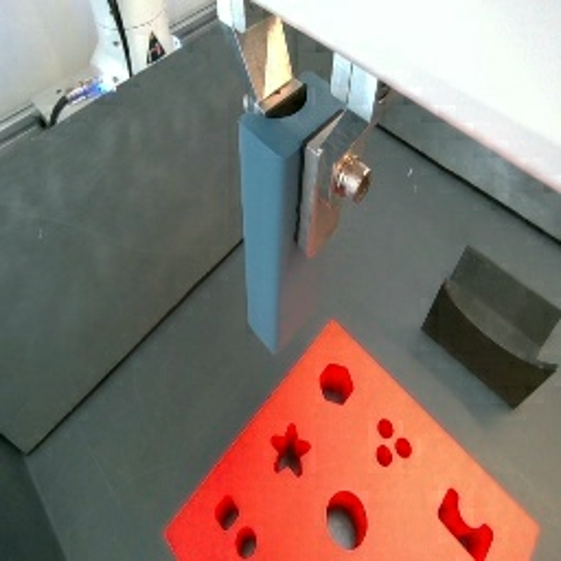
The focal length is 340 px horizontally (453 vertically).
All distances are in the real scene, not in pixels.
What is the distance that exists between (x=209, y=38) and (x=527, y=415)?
0.514m

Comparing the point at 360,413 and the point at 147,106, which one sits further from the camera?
the point at 147,106

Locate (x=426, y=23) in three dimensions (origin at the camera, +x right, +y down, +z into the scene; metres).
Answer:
(0.029, -0.037, 0.064)

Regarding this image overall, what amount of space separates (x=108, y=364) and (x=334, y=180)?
372 millimetres

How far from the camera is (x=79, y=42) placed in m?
0.669

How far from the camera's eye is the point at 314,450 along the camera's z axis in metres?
0.319

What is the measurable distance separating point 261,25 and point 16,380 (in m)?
0.369

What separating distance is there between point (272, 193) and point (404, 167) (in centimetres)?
50.7

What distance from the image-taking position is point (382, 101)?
0.331 ft

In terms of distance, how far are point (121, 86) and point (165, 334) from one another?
0.226 metres

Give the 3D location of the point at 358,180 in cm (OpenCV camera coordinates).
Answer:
(2.8, -2.5, 11.2)

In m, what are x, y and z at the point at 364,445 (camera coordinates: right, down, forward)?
(0.085, 0.115, 0.320)

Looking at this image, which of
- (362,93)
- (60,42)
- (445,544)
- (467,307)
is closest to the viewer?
(362,93)

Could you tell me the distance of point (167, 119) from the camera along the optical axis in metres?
0.424

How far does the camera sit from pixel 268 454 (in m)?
0.318

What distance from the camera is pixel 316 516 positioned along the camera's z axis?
0.966 ft

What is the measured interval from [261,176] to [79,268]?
1.053 ft

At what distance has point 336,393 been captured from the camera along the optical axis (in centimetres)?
38.6

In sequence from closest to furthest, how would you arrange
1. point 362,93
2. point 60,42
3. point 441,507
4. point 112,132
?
point 362,93 < point 441,507 < point 112,132 < point 60,42

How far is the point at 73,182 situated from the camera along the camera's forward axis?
36.5 cm

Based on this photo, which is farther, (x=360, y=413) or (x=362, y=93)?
(x=360, y=413)

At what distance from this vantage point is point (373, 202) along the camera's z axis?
1.757ft

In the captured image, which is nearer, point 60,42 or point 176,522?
point 176,522
